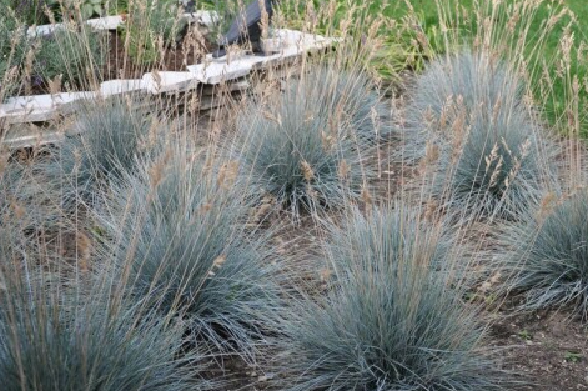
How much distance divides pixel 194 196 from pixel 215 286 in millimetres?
482

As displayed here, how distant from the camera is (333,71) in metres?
5.48

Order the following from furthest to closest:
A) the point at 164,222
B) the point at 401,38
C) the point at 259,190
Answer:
1. the point at 401,38
2. the point at 259,190
3. the point at 164,222

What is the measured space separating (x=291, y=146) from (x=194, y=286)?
1.58 m

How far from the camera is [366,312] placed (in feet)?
10.3

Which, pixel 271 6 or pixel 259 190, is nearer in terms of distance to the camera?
pixel 259 190

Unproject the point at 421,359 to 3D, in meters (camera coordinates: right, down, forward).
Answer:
(0.44, 0.56, 3.14)

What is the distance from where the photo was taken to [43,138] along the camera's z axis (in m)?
5.24

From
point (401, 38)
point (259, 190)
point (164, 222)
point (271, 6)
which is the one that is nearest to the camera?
point (164, 222)

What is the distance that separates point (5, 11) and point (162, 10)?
106 centimetres

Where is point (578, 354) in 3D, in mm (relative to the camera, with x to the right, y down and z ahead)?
(1122, 625, 3584)

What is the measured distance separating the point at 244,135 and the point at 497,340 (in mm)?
2257

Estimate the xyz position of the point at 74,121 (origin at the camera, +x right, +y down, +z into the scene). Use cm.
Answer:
(-109, -37, 461)

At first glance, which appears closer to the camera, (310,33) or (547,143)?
(547,143)

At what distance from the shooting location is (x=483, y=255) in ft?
14.0

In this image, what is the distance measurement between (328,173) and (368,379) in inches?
83.7

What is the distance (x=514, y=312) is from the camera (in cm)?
379

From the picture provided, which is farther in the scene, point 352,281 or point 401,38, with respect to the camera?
point 401,38

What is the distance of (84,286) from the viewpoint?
340cm

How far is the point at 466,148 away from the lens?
16.1ft

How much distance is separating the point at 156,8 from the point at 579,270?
413cm

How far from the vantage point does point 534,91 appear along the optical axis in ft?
21.8

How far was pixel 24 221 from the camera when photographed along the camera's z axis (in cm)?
378
